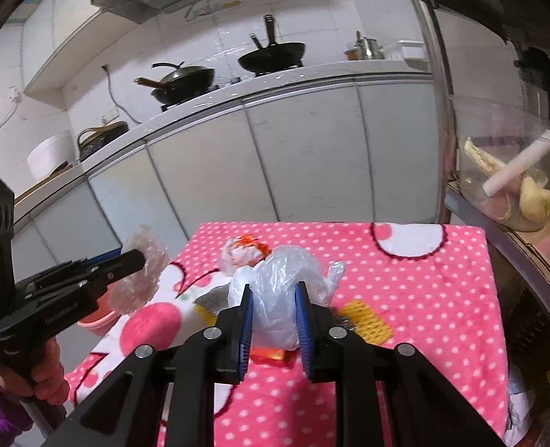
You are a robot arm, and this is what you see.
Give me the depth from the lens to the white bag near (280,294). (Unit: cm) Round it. 12
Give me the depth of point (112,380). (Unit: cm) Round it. 4
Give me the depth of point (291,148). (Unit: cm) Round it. 77
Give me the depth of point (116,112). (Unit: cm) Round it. 110
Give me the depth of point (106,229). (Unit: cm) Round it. 86
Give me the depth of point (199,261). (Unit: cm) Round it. 38
